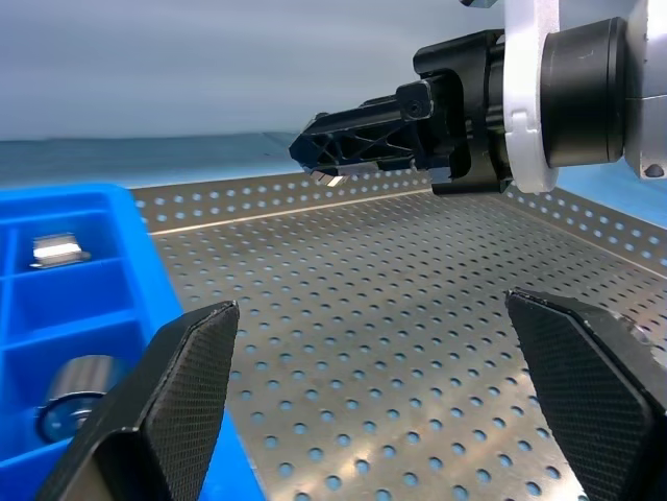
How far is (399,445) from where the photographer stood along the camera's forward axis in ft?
0.69

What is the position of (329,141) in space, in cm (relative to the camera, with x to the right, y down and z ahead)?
(-0.3, -5.3, 19.4)

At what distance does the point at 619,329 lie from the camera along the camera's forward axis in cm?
7.4

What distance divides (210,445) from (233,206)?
0.34 m

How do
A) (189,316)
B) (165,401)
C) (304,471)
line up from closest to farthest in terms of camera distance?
(165,401) < (189,316) < (304,471)

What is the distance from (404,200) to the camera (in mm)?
498

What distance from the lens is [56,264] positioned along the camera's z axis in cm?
23.7

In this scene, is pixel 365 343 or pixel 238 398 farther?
pixel 365 343

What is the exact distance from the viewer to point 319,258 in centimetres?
36.3

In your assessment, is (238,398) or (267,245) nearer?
(238,398)

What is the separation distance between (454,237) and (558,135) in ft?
0.95

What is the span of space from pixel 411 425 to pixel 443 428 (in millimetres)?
18

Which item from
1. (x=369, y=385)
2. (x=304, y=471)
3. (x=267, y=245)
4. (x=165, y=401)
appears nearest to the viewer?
(x=165, y=401)

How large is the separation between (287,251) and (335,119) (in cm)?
19.1

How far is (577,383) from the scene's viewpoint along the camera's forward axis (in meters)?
0.07

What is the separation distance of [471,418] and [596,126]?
0.543 ft

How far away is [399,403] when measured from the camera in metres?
0.23

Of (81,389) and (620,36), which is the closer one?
(620,36)

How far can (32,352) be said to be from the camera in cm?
17.4

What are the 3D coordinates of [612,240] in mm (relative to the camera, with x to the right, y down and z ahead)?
(290, -13, 427)

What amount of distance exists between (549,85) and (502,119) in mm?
18

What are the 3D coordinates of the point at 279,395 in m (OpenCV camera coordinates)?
(-0.032, 0.080, 0.229)

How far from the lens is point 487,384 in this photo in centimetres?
25.4
